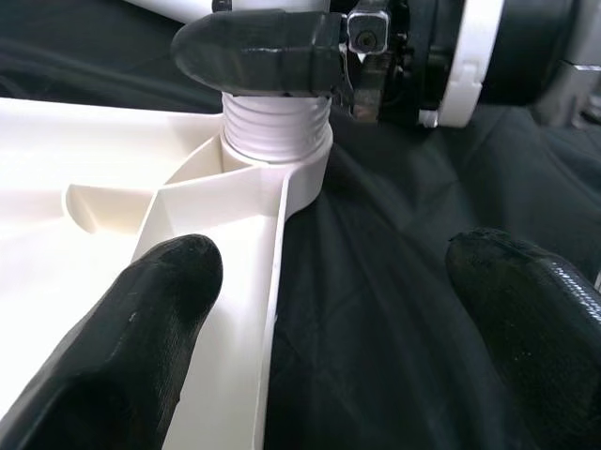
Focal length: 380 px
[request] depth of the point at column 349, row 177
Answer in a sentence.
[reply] Relative to the camera, the point at column 349, row 177 sits at a depth of 28.3 cm.
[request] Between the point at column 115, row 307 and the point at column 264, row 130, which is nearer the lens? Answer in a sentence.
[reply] Of the point at column 264, row 130 and the point at column 115, row 307, the shallower in depth is the point at column 115, row 307.
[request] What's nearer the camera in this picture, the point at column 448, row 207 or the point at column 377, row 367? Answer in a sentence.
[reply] From the camera's viewpoint, the closer of the point at column 448, row 207 and the point at column 377, row 367 is the point at column 377, row 367.
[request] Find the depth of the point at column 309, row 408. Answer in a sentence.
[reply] The distance between the lens and the point at column 309, row 408 is 17.3 cm.
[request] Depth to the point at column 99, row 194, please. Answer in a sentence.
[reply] The camera's distance to the point at column 99, row 194 comes out to 18.8 cm.
